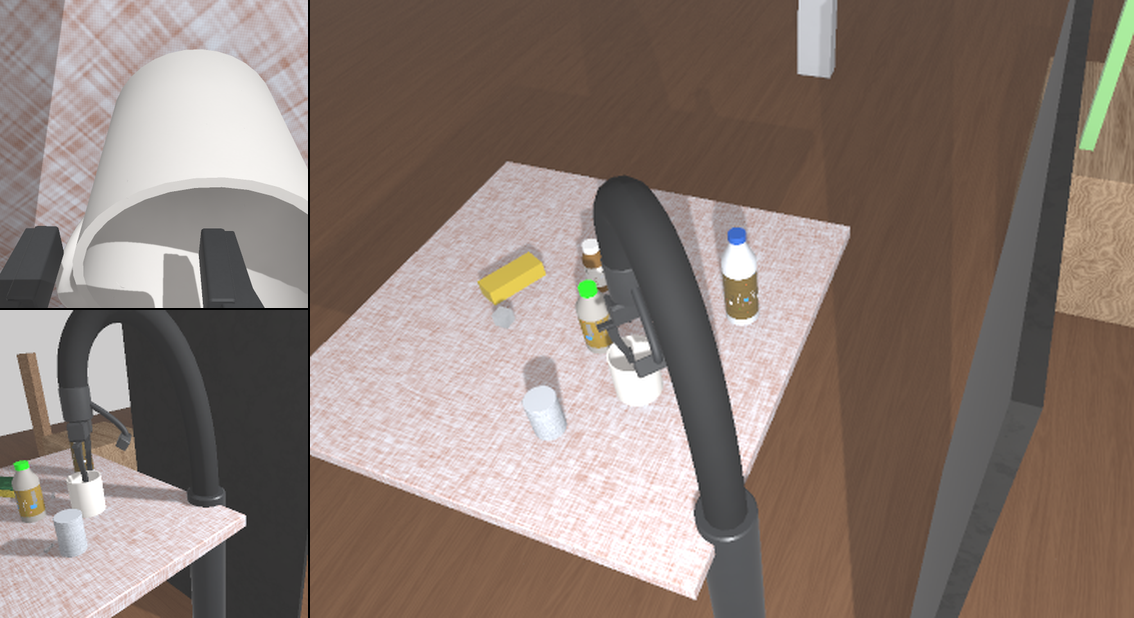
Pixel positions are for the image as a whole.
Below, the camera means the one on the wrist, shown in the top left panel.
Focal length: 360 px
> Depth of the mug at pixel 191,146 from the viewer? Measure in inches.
3.7 inches
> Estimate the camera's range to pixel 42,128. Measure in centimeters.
17.9 centimeters
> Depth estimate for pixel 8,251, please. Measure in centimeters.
23.5 centimeters
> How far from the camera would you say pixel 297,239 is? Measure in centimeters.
12.8 centimeters
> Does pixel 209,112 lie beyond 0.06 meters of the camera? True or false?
true
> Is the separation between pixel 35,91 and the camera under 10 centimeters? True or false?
false
